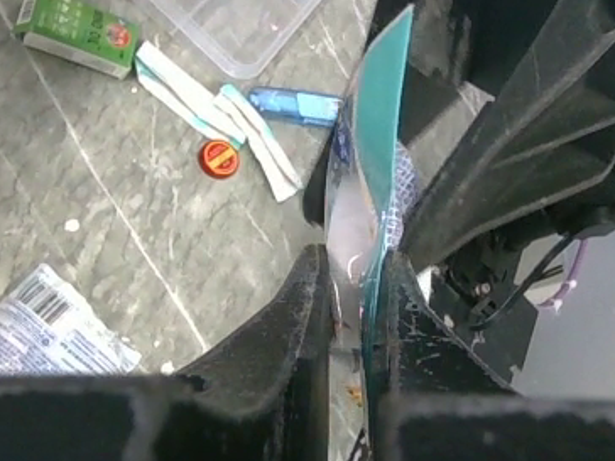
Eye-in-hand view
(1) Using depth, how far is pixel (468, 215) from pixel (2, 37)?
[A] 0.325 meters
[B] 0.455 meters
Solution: [A]
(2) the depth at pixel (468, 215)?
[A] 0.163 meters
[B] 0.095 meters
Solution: [A]
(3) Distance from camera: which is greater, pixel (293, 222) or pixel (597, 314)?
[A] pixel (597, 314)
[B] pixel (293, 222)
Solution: [A]
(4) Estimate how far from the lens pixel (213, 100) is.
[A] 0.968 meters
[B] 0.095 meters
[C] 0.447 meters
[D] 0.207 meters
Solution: [C]
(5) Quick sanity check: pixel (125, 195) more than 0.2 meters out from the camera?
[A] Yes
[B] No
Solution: [A]
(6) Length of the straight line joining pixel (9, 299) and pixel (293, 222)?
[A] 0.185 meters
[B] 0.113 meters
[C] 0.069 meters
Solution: [A]
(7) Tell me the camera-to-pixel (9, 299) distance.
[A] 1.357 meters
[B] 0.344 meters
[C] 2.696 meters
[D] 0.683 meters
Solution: [B]
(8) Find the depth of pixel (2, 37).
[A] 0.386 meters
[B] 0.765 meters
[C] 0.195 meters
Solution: [A]
